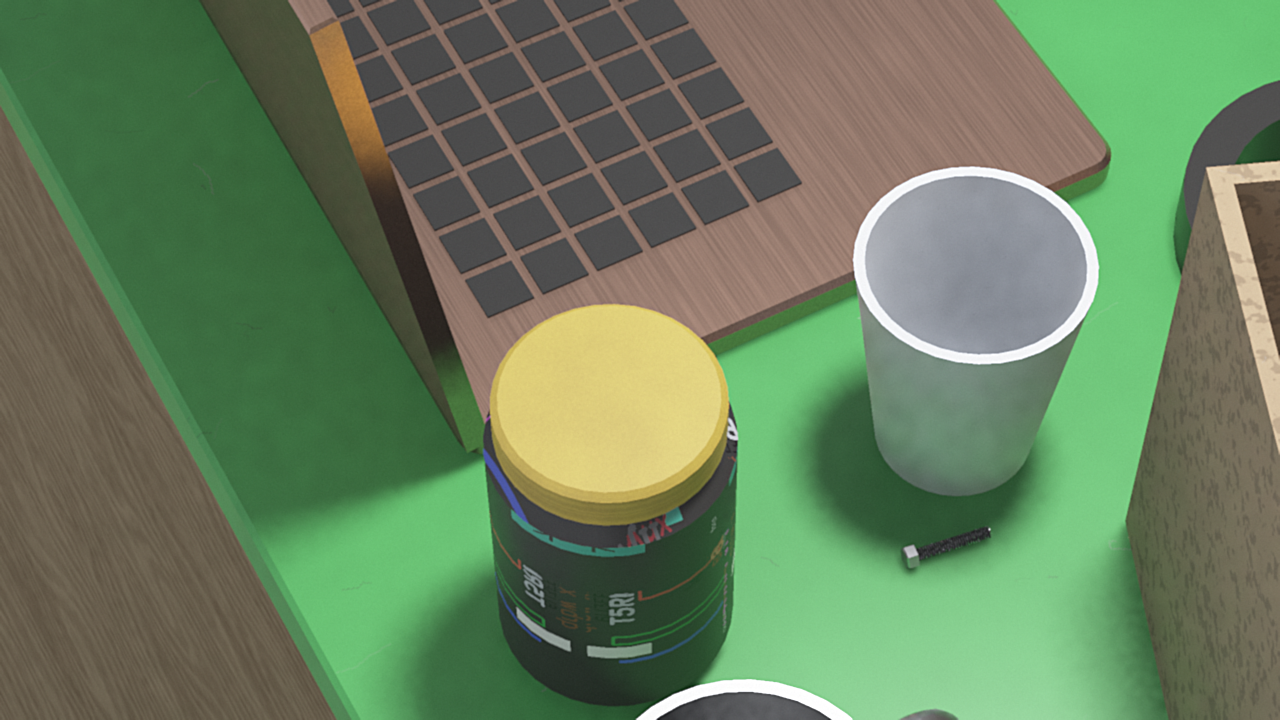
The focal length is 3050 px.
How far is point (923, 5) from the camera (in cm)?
100.9
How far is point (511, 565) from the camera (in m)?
0.831
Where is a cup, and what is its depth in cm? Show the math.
Pixel: (968, 297)
Opposite edges: (864, 343), (1085, 316)
Apparent size = √((1085 - 864)² + (343 - 316)²) = 223 px
Real size ≈ 6.3 cm
Distance from the camera = focal length × real size / apparent size = 3050 × 6.3 / 223 = 86.2 cm
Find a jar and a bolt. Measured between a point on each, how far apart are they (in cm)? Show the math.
Jar: at (612, 503), depth ≈ 78.4 cm
Bolt: at (942, 546), depth ≈ 89.9 cm
Gap in the image plane ≈ 9.8 cm
Depth gap = 89.9 - 78.4 = 11.5 cm
Straight-line distance = √(gap in the image plane² + depth gap²) = √(9.8² + 11.5²) = 15.1 cm
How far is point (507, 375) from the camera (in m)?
0.804
